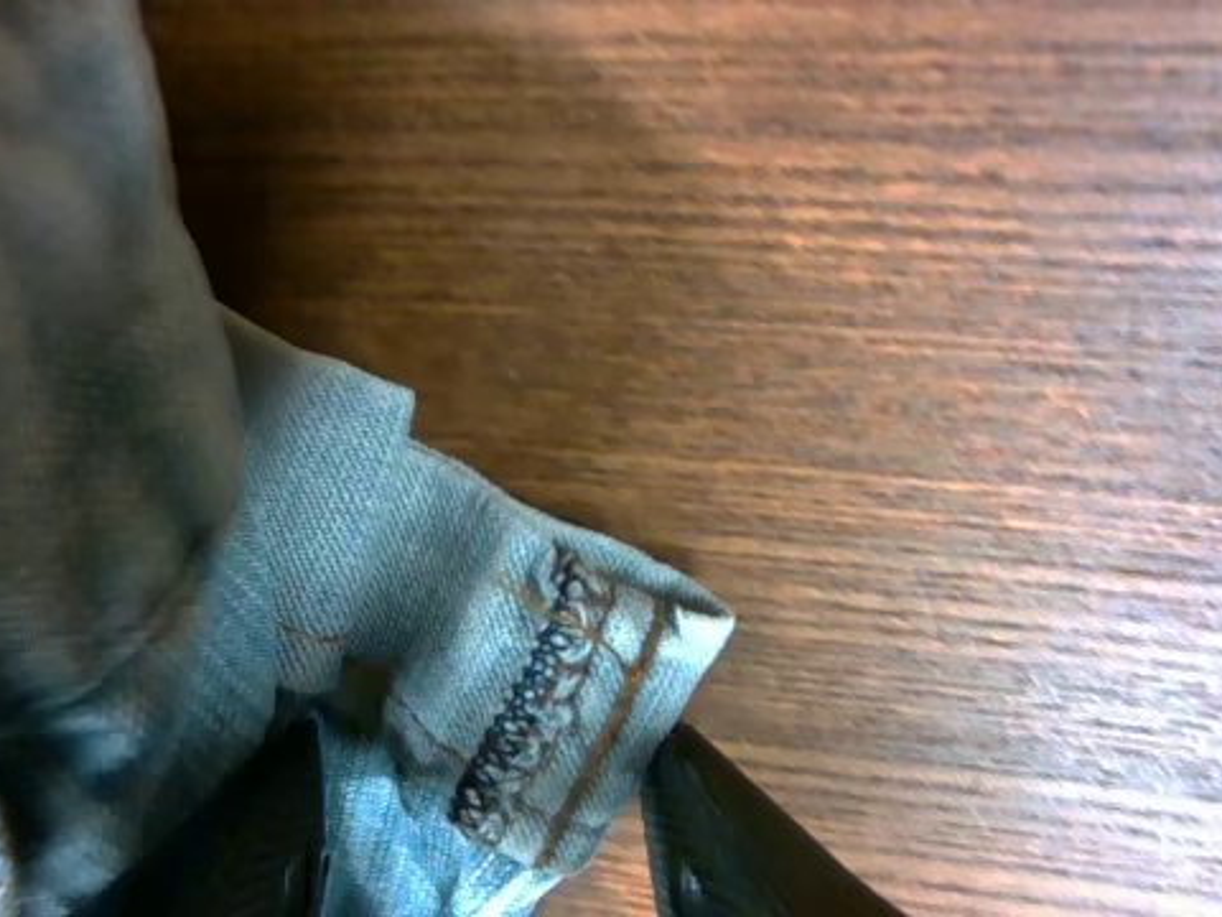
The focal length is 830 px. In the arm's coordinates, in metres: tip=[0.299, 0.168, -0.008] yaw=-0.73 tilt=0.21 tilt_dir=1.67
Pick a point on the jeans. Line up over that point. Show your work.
Jeans: at (561, 676)
Spot straight below the gripper: (500, 758)
Error right in the picture ≈ 0.007 m
Error up in the picture ≈ 0.012 m
Picture right, in the arm's axes = (cos(yaw), sin(yaw)) = (cos(-0.73), sin(-0.73)) = (0.745, -0.667)
Picture up, in the arm's axes = (-sin(yaw), cos(yaw)) = (0.667, 0.745)
Move = error right × picture right + error up × picture up = 0.007 × (0.745, -0.667) + 0.012 × (0.667, 0.745) = (0.013, 0.004) m
Goal = tip + move = (0.299, 0.168) + (0.013, 0.004) = (0.312, 0.172) m
Distance to move = √(0.013² + 0.004²) = 0.014 m
Lined up already (within 0.02 m)? 0.014 < 0.02, so yes
